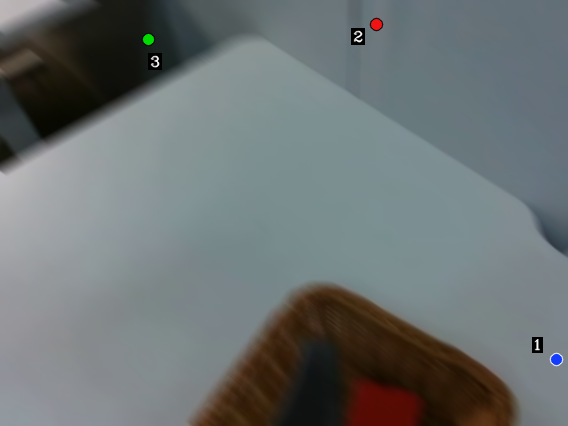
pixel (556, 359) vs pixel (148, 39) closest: pixel (556, 359)
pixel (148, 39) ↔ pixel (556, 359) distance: 103.3 centimetres
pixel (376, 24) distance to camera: 61.1 centimetres
